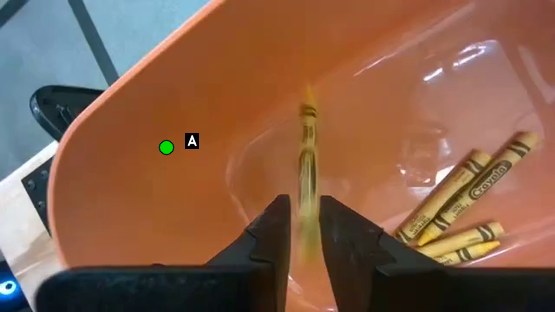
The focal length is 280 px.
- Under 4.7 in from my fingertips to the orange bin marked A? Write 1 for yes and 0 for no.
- 1
